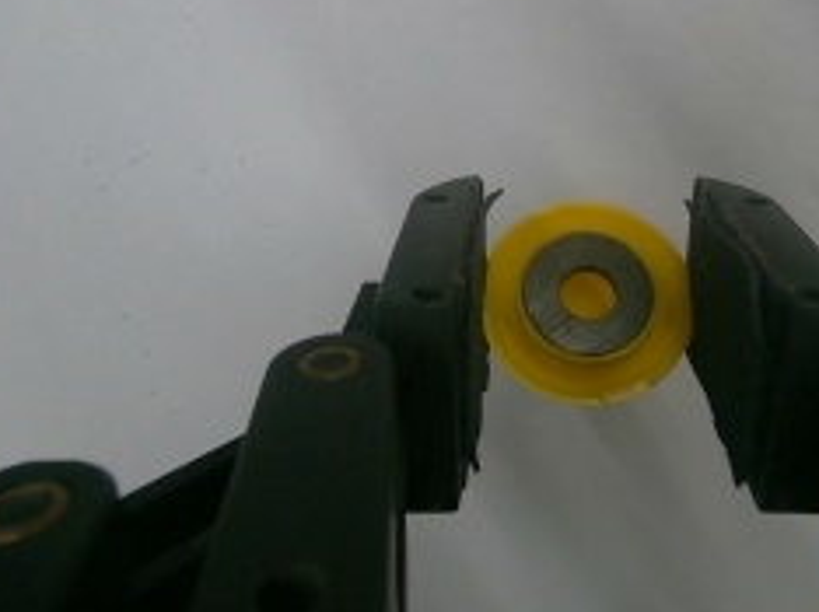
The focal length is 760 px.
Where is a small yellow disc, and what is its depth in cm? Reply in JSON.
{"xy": [586, 319], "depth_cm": 8.7}
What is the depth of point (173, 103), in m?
0.149
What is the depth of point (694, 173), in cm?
14.5
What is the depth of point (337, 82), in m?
0.149
